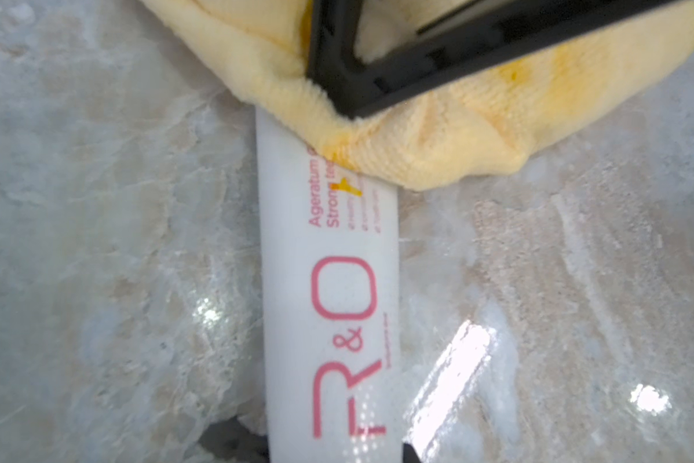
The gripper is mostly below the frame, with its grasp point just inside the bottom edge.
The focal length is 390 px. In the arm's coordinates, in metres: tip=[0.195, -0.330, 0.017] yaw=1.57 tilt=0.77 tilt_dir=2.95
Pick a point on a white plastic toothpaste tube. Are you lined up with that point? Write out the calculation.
White plastic toothpaste tube: at (327, 209)
Going straight down, the gripper lands at: (338, 454)
Error right in the picture ≈ -0.006 m
Error up in the picture ≈ 0.052 m
Picture right, in the arm's axes = (cos(yaw), sin(yaw)) = (cos(1.57), sin(1.57)) = (0.001, 1.000)
Picture up, in the arm's axes = (-sin(yaw), cos(yaw)) = (-1.000, 0.001)
Move = error right × picture right + error up × picture up = -0.006 × (0.001, 1.000) + 0.052 × (-1.000, 0.001) = (-0.052, -0.006) m
New position = tip + move = (0.195, -0.330) + (-0.052, -0.006) = (0.143, -0.336) m
Length of the move = √((-0.052)² + (-0.006)²) = 0.052 m
Lined up (within 0.02 m)? 0.052 ≥ 0.02, so no
